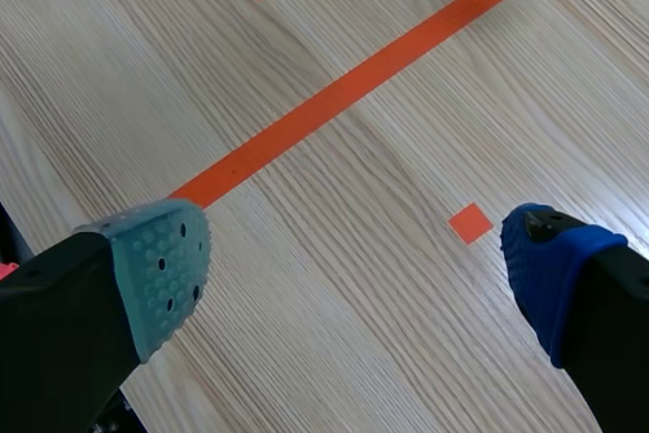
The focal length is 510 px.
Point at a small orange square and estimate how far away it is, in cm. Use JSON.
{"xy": [468, 223], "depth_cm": 30.7}
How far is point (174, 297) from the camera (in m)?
0.12
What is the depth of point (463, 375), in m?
0.28
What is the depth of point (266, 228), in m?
0.30
